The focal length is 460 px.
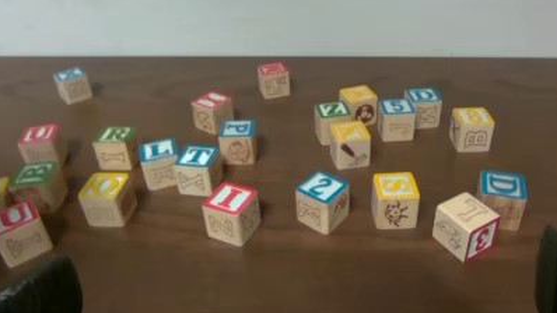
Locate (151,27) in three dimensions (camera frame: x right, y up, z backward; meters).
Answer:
(-0.172, 0.178, -0.623)

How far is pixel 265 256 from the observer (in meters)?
0.324

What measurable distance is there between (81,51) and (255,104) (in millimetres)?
312

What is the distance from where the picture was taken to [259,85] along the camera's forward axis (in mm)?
523

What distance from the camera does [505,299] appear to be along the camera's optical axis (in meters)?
0.277

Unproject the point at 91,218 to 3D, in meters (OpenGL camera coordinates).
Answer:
(-0.142, -0.047, -0.358)

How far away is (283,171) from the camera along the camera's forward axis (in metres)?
0.404

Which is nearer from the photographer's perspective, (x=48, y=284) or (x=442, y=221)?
(x=48, y=284)

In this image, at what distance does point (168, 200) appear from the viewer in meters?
0.383

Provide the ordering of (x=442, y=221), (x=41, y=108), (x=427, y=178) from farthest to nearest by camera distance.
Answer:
1. (x=41, y=108)
2. (x=427, y=178)
3. (x=442, y=221)

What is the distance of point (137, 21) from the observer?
622 mm

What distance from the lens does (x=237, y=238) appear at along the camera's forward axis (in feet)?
1.081

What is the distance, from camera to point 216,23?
606mm

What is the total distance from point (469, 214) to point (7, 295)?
277 mm

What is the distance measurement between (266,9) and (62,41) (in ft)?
0.994

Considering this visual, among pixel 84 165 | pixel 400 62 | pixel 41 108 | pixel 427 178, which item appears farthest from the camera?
pixel 400 62

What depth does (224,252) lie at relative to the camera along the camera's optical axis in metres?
0.331

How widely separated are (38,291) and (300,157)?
34.1cm

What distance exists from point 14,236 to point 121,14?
0.387 m

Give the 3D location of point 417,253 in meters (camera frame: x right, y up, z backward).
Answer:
(0.097, -0.067, -0.314)

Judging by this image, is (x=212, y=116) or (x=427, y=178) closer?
(x=427, y=178)

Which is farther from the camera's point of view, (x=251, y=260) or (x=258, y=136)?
(x=258, y=136)

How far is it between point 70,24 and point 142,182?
0.356m
